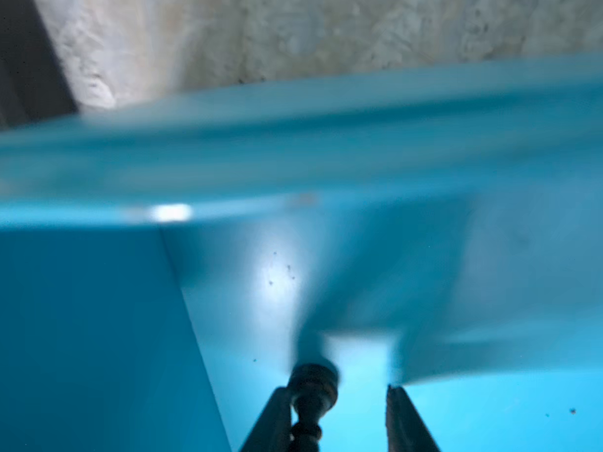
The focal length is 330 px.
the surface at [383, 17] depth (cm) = 7
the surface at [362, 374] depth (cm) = 10
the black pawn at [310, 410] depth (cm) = 10
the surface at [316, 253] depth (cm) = 9
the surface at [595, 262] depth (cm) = 7
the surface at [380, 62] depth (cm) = 7
